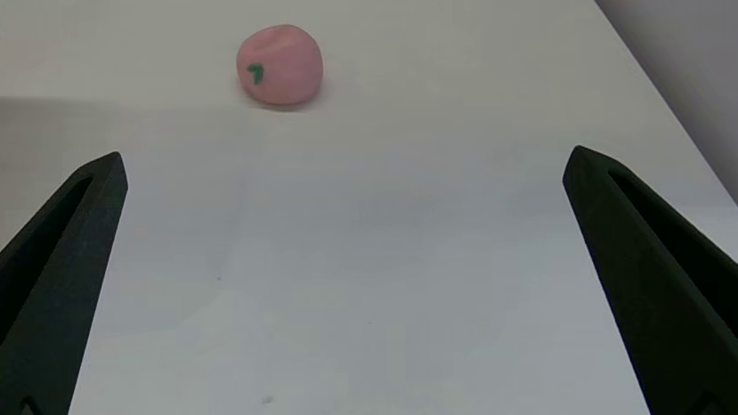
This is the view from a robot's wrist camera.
Measured from the camera, the farther of pixel column 733, row 181 and pixel column 146, row 262 is pixel column 733, row 181.
The straight-line distance between pixel column 715, row 16 and pixel column 146, row 262 is 17.6 inches.
Of pixel column 715, row 16 and pixel column 360, row 362, the one sitting further away is pixel column 715, row 16.
Checking pixel column 388, row 178 against pixel column 467, row 50, the farther from the camera turns out to be pixel column 467, row 50.
